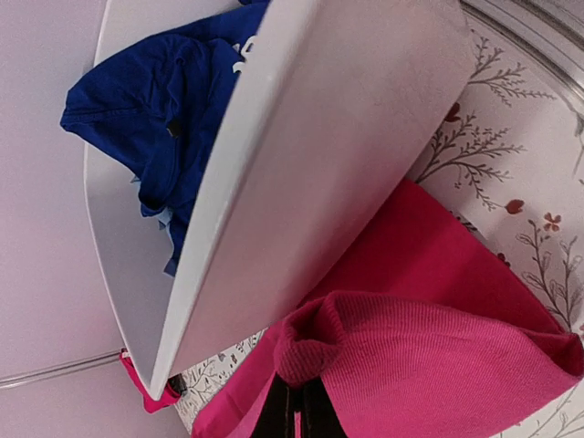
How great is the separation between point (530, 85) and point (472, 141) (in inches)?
2.15

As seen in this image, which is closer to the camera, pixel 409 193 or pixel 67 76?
pixel 409 193

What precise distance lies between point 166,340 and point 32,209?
0.366 metres

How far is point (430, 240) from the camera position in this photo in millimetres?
194

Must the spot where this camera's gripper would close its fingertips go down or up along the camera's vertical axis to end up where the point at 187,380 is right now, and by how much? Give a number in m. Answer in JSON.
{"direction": "down", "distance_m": 0.338}

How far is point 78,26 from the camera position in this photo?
0.208m

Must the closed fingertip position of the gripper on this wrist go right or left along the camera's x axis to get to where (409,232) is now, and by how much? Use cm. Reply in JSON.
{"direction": "right", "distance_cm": 7.9}

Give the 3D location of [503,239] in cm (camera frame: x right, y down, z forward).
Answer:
(13.1, 1.4, 16.4)

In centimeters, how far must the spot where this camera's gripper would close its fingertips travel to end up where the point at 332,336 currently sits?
2.0

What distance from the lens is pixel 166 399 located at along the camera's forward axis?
0.646 m

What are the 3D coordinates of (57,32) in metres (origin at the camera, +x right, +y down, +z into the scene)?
(-0.223, -0.175, 0.198)

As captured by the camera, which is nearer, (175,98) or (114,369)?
(175,98)

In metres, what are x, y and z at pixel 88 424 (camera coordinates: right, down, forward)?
(-0.640, 0.646, 0.669)

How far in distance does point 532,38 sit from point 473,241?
5.33 inches

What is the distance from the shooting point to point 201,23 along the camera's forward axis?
245 millimetres

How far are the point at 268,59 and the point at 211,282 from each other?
74mm

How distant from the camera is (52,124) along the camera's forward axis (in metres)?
0.266

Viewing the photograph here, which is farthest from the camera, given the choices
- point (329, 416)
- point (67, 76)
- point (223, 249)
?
point (67, 76)

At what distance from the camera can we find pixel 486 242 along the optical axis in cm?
17.3

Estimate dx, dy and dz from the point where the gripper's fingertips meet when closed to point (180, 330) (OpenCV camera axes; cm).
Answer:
(-4.7, -0.6, 2.2)

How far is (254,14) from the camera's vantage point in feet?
0.720

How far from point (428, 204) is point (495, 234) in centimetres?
5.0

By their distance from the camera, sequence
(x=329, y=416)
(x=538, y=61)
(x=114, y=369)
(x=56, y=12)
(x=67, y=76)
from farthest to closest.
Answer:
(x=114, y=369) > (x=67, y=76) > (x=56, y=12) > (x=538, y=61) > (x=329, y=416)

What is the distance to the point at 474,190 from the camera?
176 mm

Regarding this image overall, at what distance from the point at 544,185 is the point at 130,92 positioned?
339 millimetres

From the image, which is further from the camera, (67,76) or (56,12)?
(67,76)

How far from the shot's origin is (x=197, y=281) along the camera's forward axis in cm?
9.5
